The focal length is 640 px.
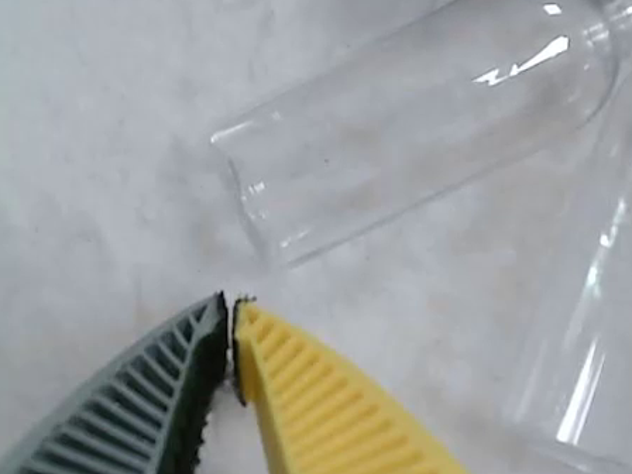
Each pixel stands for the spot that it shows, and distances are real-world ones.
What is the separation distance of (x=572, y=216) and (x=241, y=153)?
0.089 meters

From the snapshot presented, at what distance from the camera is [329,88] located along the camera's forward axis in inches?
7.26

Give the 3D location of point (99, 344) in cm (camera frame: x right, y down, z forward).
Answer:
(-6.1, 3.0, 17.6)

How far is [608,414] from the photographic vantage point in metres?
0.145

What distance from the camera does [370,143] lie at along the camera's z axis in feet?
0.579

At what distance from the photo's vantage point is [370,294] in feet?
0.537

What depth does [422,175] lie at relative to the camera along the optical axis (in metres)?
0.170

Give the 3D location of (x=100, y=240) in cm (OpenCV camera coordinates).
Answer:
(-6.4, 0.1, 18.6)

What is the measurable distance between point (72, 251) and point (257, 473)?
0.085m

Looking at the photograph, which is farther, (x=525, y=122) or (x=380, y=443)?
(x=525, y=122)

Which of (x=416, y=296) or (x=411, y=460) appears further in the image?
(x=416, y=296)

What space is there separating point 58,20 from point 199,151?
0.081m

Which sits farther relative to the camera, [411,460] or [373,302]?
[373,302]

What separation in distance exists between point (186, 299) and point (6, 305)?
59mm

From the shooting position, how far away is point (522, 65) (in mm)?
169

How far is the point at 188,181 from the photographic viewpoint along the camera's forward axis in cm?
18.6

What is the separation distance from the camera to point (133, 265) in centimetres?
18.1

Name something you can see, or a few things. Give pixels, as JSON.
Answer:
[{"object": "clear bottle", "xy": [423, 126]}]
